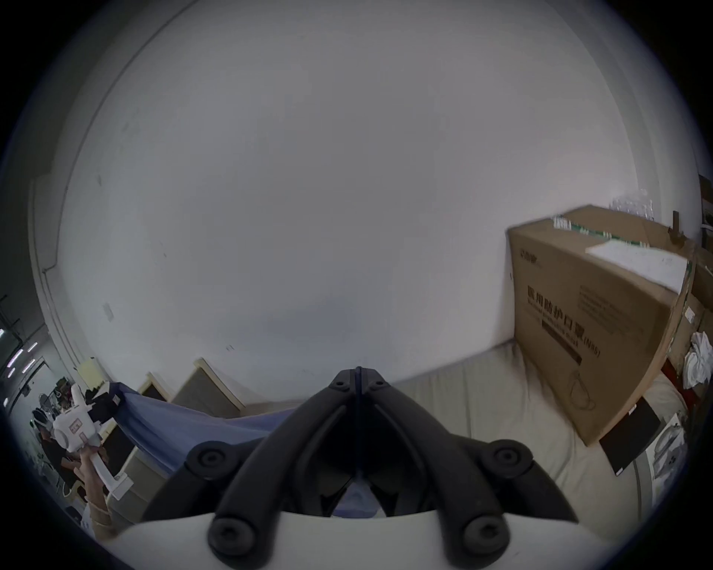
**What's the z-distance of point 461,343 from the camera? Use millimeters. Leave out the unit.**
778

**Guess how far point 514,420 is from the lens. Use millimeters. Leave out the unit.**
452

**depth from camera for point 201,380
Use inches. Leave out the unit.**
33.0

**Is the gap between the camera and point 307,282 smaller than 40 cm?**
No

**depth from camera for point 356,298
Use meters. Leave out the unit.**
0.727

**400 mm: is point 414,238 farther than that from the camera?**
Yes

